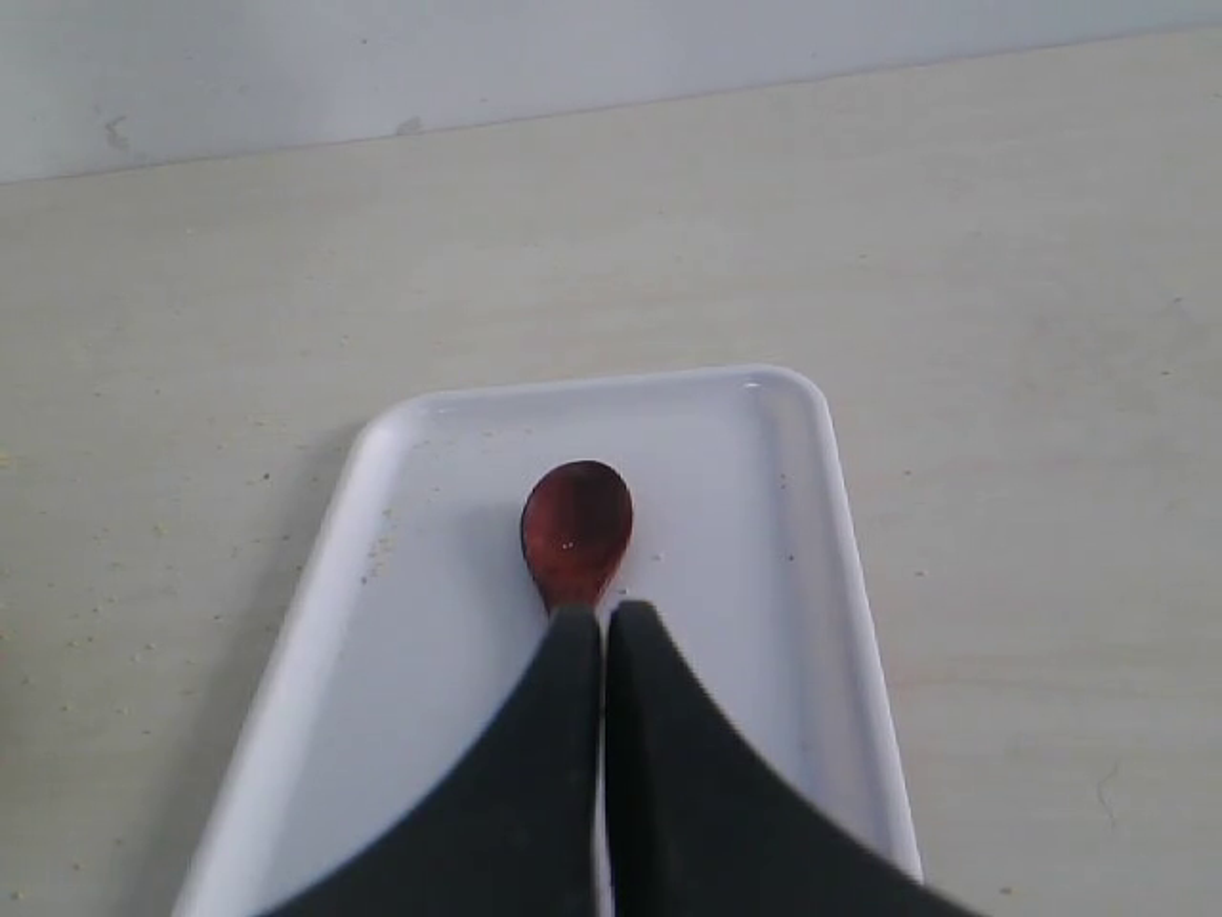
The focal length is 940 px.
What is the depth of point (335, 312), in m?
0.50
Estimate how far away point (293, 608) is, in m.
0.34
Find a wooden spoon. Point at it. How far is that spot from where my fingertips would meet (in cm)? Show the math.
Where the fingertips would meet: pixel (603, 667), depth ~ 12.0 cm
Wooden spoon: pixel (579, 528), depth ~ 33.4 cm
Forward = object depth - fingertip depth = 33.4 - 12.0 = 21.4 cm
Right of the fingertips ~ -1.0 cm
Down from the fingertips ~ 0.8 cm
Distance = sqrt(forward**2 + right**2 + down**2) = sqrt(21.4**2 + (-1.0)**2 + 0.8**2) = 21.4 cm
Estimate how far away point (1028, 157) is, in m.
0.51
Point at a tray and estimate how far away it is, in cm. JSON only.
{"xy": [384, 631], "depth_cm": 33.2}
